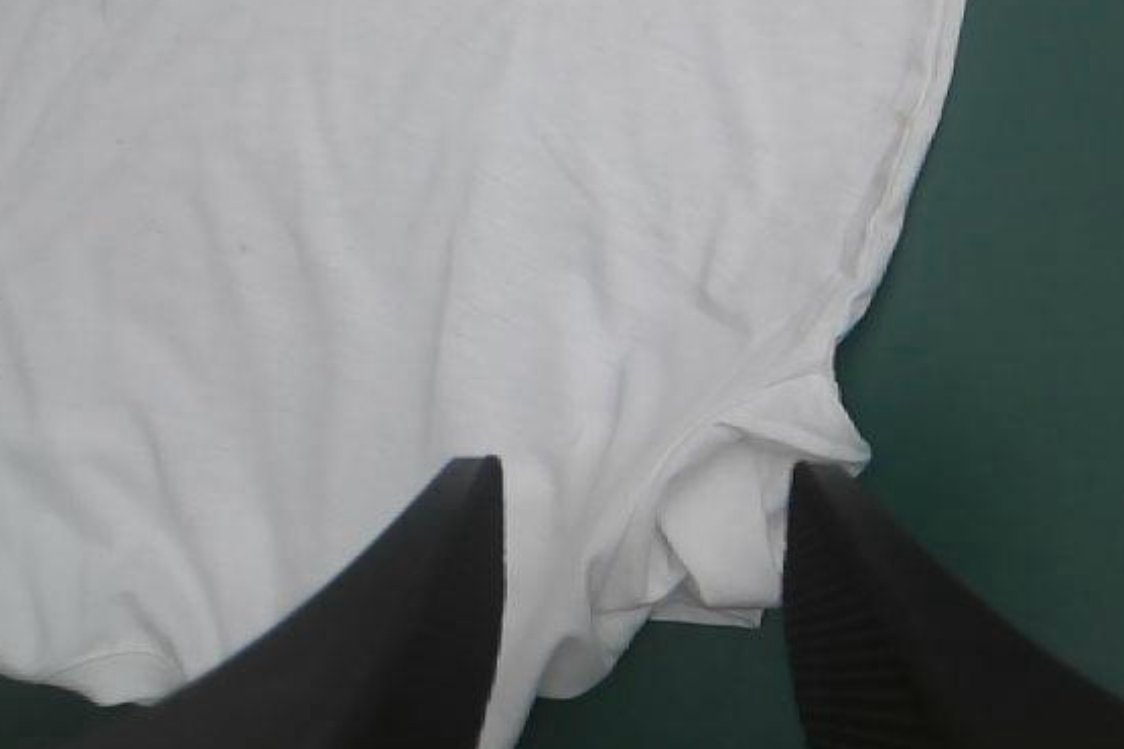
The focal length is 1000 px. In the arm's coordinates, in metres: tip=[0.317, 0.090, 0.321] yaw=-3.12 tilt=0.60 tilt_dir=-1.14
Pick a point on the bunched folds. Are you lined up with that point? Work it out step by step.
Bunched folds: pixel (747, 528)
Spot straight below the gripper: (813, 486)
Gap right in the picture ≈ -0.022 m
Gap up in the picture ≈ -0.015 m
Picture right, in the arm's axes = (cos(yaw), sin(yaw)) = (cos(-3.12), sin(-3.12)) = (-1.000, -0.022)
Picture up, in the arm's axes = (-sin(yaw), cos(yaw)) = (0.022, -1.000)
Move = gap right × picture right + gap up × picture up = -0.022 × (-1.000, -0.022) + (-0.015) × (0.022, -1.000) = (0.022, 0.015) m
Goal = tip + move = (0.317, 0.090) + (0.022, 0.015) = (0.339, 0.105) m
Length of the move = √(0.022² + 0.015²) = 0.027 m
Lined up (within 0.02 m)? 0.027 ≥ 0.02, so no
